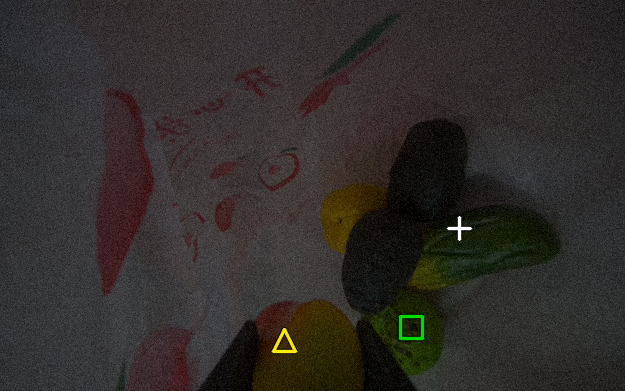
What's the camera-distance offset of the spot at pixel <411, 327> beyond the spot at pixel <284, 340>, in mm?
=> 105
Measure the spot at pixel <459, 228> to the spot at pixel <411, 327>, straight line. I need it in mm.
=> 83
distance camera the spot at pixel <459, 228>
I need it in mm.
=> 165
